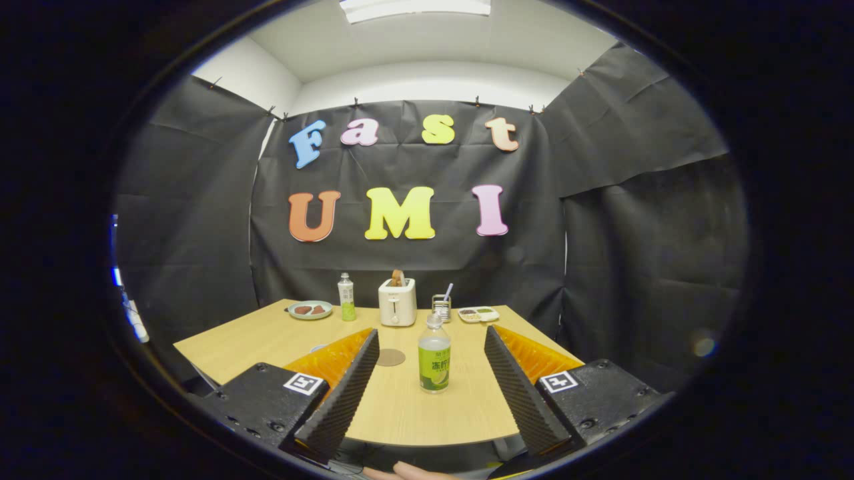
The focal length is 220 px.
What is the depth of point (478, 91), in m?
1.115
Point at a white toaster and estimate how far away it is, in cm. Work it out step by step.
Position in the image: (398, 309)
Endpoints: (379, 303), (415, 301)
Size in pixels = sqrt((415 - 379)**2 + (303 - 301)**2) = 36 px
Actual size ~ 13.1 cm
Depth = focal length * actual size / size in pixels = 220 * 13.1 / 36 = 80.1 cm
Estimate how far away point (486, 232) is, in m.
1.055
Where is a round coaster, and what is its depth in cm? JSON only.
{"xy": [392, 357], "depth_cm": 50.7}
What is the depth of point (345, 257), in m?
1.015
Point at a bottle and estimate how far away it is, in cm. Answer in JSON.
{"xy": [434, 341], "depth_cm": 33.8}
